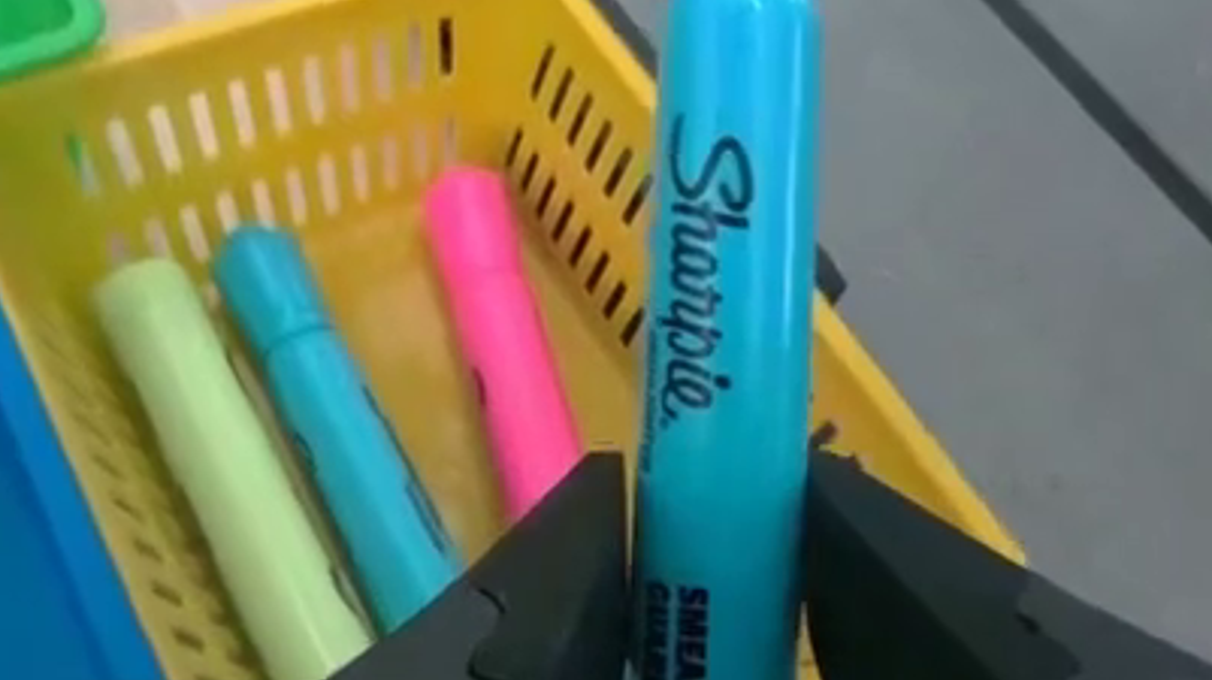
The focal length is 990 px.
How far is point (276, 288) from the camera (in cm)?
18.5
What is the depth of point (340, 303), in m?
0.205
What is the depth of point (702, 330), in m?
0.092
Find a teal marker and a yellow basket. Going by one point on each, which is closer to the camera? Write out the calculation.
Teal marker: pixel (726, 222), depth ≈ 9.1 cm
Yellow basket: pixel (551, 101), depth ≈ 20.0 cm
Comparison: 9.1 < 20.0
Closer: teal marker
